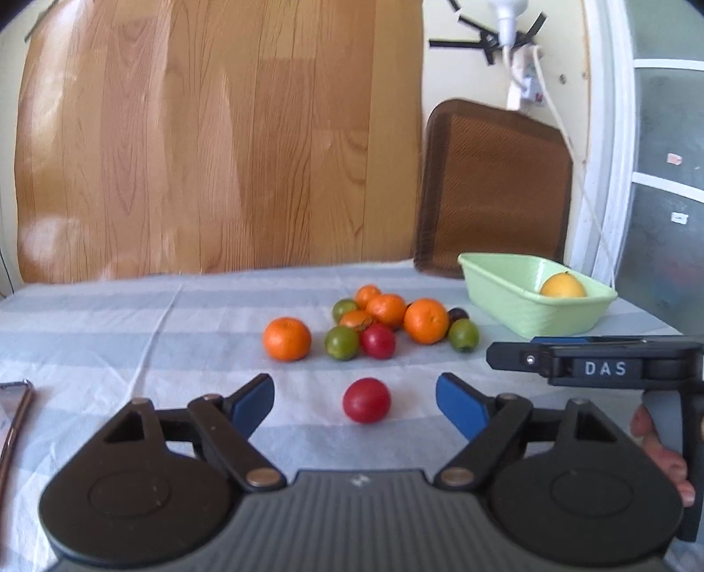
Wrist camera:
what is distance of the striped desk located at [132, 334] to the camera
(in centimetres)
approx. 26.6 cm

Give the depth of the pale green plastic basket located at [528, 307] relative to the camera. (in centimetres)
approx. 29.1 cm

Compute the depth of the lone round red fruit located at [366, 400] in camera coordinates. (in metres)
approx. 0.191 m

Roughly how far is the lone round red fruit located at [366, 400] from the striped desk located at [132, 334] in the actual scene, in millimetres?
approx. 242 mm

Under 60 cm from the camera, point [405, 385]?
yes

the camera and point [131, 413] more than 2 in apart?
yes

